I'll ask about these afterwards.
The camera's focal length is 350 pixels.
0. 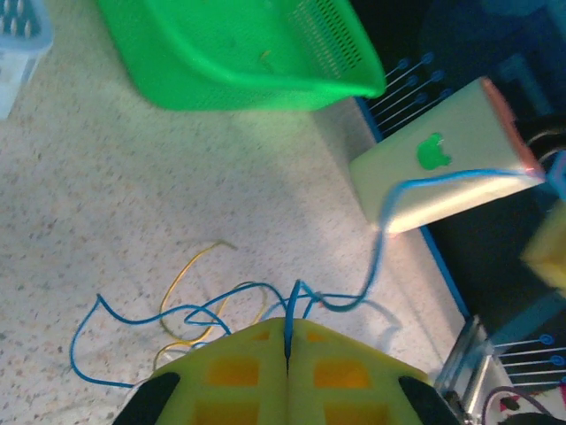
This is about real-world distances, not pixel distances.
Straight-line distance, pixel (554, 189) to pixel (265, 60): 18.9 inches.
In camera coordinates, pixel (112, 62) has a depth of 11.7 inches.
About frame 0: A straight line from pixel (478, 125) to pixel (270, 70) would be 10.5 inches long.
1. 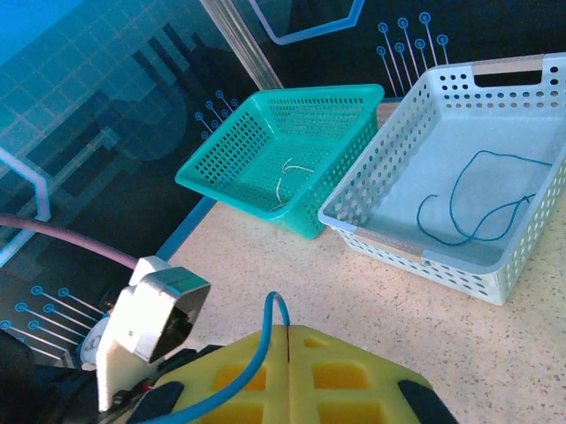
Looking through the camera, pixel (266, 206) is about 24.7 inches away.
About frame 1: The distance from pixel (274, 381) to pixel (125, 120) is 27.8 inches.
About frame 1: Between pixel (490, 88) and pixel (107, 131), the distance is 25.1 inches.
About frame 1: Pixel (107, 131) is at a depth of 25.5 inches.
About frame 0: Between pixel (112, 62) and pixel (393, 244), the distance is 16.8 inches.
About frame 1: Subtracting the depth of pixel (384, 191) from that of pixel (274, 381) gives -16.7 inches.
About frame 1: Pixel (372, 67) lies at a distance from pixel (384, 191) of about 11.5 inches.
